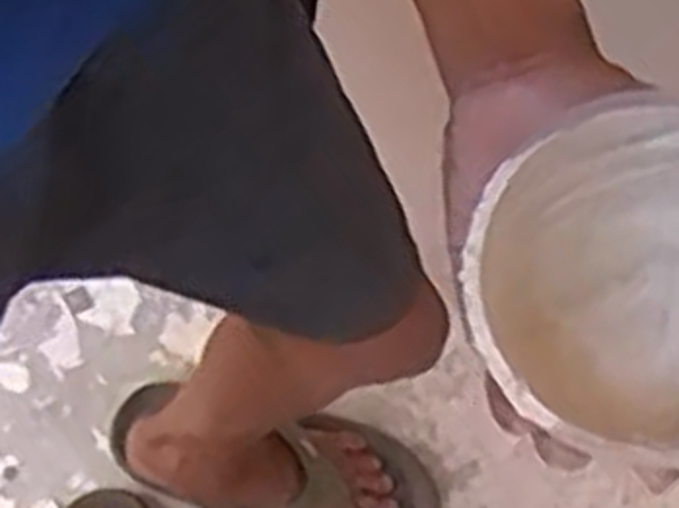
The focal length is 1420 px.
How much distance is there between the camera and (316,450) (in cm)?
118.5

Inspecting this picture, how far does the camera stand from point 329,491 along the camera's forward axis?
3.850 feet

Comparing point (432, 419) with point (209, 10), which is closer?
point (209, 10)

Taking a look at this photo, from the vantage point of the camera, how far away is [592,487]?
3.918 ft

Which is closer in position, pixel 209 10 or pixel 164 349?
pixel 209 10

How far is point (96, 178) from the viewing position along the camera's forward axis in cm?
61.4

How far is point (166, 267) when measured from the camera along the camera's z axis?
0.688m

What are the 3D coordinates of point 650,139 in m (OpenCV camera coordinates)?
(0.094, -0.035, 0.425)

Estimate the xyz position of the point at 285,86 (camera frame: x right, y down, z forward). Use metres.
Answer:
(-0.025, -0.078, 0.659)

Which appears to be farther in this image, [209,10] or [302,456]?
[302,456]

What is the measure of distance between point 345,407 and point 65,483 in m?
0.248

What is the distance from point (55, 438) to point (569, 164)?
0.906 meters

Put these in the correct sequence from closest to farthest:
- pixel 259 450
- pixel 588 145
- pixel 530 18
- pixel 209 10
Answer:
pixel 588 145 → pixel 530 18 → pixel 209 10 → pixel 259 450

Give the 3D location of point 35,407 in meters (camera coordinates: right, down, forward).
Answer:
(-0.262, 0.133, 1.262)

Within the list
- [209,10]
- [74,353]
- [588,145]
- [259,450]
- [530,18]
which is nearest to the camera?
[588,145]

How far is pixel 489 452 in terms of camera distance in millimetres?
1219

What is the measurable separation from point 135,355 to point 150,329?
0.087 ft

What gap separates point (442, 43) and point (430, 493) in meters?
0.754

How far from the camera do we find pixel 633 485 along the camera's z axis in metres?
1.182

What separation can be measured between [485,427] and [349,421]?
118 mm

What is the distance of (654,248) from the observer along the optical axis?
466mm

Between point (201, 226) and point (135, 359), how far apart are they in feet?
2.126

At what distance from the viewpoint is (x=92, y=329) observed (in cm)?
129.5
